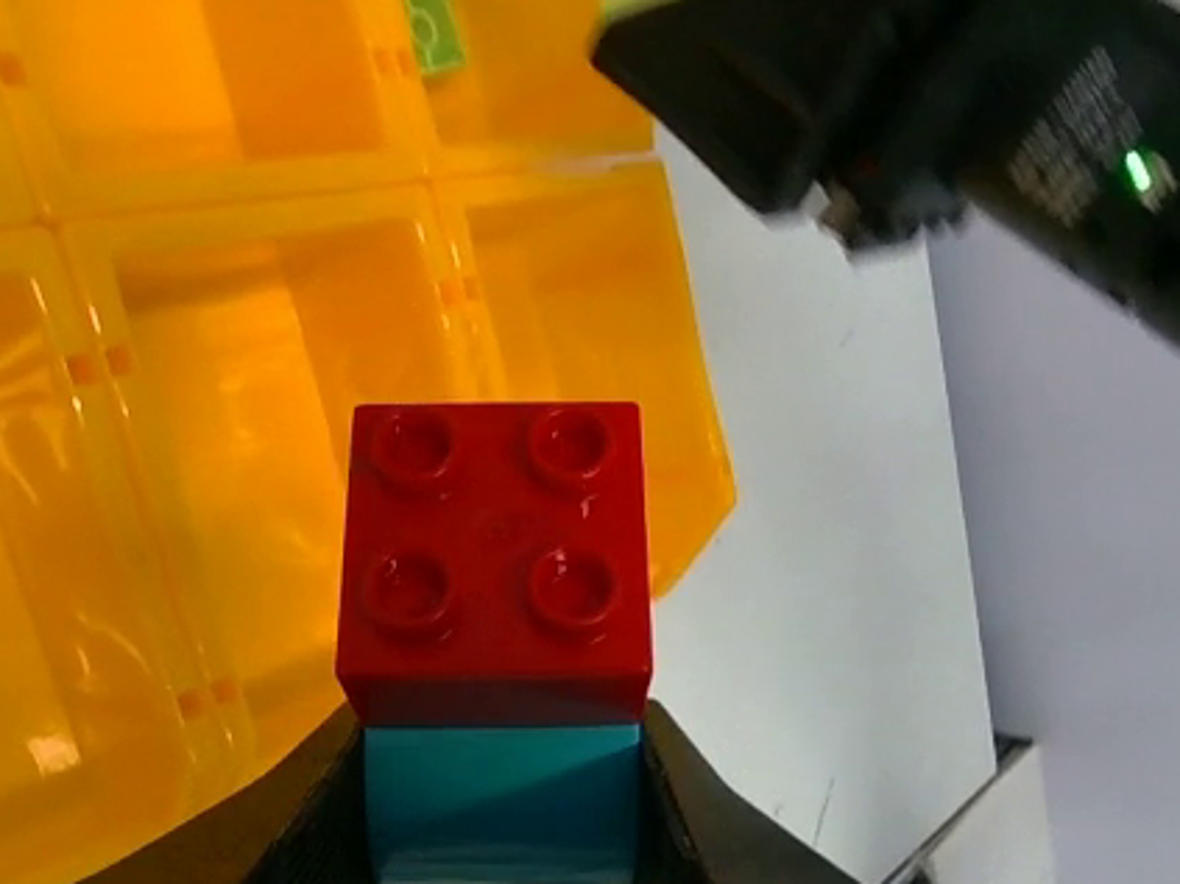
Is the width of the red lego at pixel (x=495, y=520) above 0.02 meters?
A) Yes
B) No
A)
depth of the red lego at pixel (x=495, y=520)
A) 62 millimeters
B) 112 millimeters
B)
